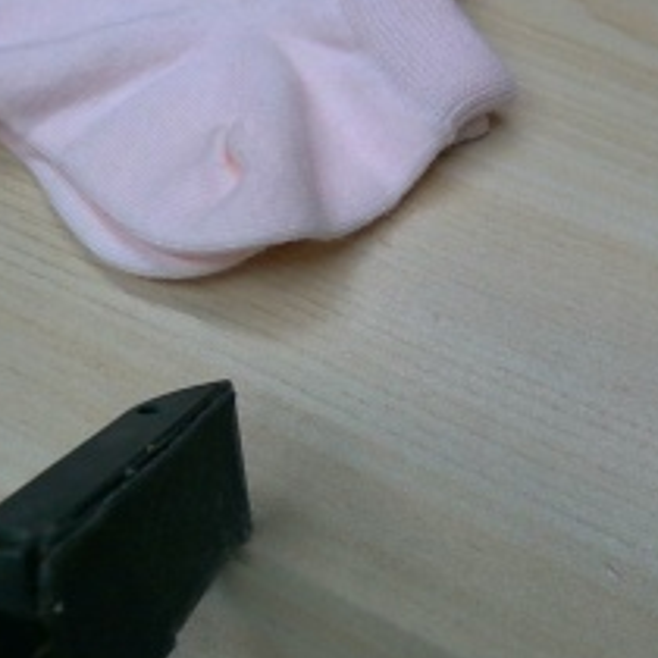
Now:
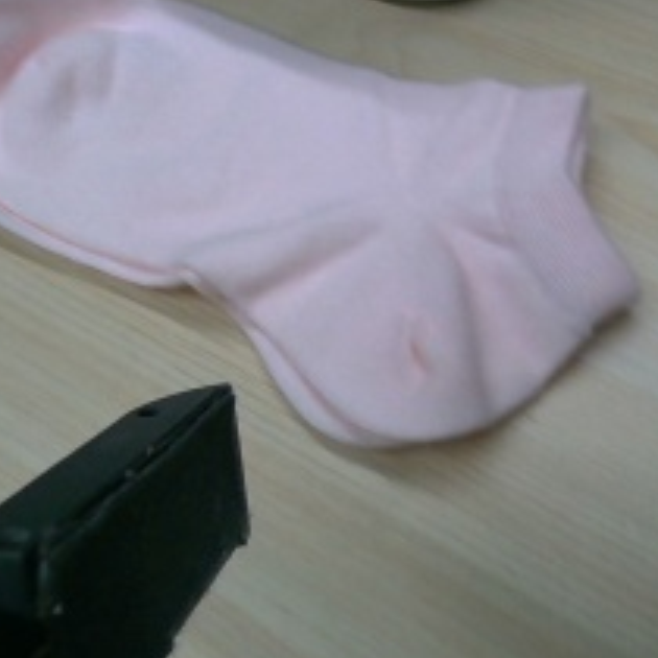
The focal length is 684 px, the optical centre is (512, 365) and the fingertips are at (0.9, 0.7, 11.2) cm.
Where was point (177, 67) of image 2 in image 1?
out of view
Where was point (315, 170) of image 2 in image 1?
out of view
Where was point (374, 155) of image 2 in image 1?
out of view
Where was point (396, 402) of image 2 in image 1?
[200, 214]
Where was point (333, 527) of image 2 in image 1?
[126, 379]
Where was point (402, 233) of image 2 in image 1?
[227, 45]
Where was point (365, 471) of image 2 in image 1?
[171, 313]
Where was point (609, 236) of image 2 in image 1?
[476, 24]
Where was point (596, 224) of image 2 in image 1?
[461, 11]
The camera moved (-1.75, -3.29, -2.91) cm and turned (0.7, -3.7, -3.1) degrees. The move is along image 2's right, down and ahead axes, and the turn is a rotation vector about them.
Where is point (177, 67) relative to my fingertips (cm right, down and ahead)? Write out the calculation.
Same point in image 1: out of view, so can't triangulate
Depth ≈ 20.0 cm
Right of the camera = (x - centre x) · depth / focal length = (177 - 512) · 20.0 / 684 = -9.8 cm
Down from the camera = (y - centre y) · depth / focal length = (67 - 365) · 20.0 / 684 = -8.7 cm
Offset = (right, down, depth) - fingertips = (-9.8, -8.7, 20.0) - (0.9, 0.7, 11.2) = (-10.7, -9.4, 8.8) cm
If I closed now, would that point be between the fingertips? no
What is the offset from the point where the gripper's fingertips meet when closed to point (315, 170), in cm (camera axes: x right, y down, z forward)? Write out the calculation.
Same point in image 1: out of view, so can't triangulate
Depth ≈ 18.1 cm
Right of the camera = (x - centre x) · depth / focal length = (315 - 512) · 18.1 / 684 = -5.2 cm
Down from the camera = (y - centre y) · depth / focal length = (170 - 365) · 18.1 / 684 = -5.2 cm
Offset = (right, down, depth) - fingertips = (-5.2, -5.2, 18.1) - (0.9, 0.7, 11.2) = (-6.1, -5.9, 6.9) cm
If I closed now, would that point be between the fingertips? no
